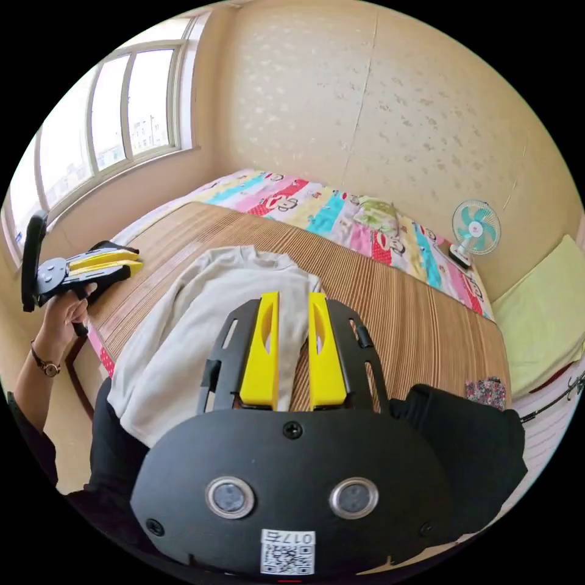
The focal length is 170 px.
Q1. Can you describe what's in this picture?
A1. In a bedroom with a bright window, a person holds black and yellow grippers near a pale top on a bed with a brown striped mat and colourful bedding, with a small fan further back.

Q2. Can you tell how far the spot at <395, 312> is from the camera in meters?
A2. 0.492

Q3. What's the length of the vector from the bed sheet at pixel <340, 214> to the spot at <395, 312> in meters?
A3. 0.657

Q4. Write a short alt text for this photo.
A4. Fisheye view of a black and yellow gripper over a pale long-sleeved top on a bed.

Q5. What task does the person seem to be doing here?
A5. They seem to be using hand-held grippers to fold or straighten a pale top laid on a bed.

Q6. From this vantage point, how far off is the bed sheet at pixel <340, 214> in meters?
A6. 0.885

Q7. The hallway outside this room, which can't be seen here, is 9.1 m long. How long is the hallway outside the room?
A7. 9.1 m

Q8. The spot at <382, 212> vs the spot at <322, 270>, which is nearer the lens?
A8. spot at <322, 270>

